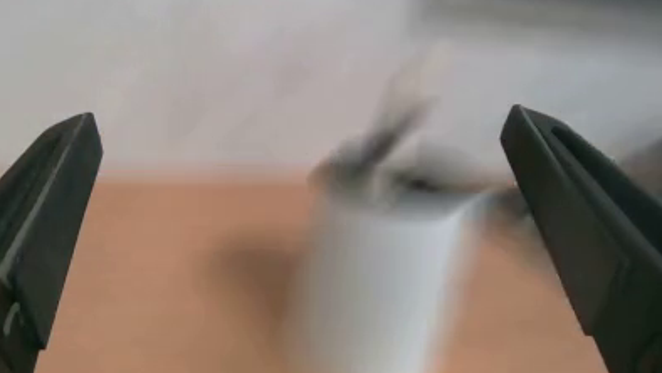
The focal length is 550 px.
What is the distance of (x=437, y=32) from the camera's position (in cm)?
96.9

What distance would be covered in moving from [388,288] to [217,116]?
1.725 feet

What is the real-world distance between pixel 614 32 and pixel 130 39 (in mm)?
855

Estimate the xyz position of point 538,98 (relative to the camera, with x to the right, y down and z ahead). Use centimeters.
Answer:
(41.3, -18.0, 114.7)

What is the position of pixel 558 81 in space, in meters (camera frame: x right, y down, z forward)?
(0.457, -0.215, 1.157)

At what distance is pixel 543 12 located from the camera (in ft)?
3.35

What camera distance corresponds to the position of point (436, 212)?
46.5 centimetres

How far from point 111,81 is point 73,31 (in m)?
0.10

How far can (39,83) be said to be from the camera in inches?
31.95

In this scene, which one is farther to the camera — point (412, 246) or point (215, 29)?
point (215, 29)

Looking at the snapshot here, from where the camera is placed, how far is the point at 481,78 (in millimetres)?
1062

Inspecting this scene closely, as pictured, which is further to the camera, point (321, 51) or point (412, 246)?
point (321, 51)

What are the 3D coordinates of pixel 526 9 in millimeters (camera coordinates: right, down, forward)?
(344, -317, 1000)

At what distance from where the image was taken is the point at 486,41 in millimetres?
1009

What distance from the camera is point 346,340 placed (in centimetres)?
48.7

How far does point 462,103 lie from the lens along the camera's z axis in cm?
107.9

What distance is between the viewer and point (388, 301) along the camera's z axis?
0.47 meters

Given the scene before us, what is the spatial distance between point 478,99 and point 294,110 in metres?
0.36

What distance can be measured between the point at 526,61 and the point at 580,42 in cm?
9.5

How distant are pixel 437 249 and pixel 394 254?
0.04 meters
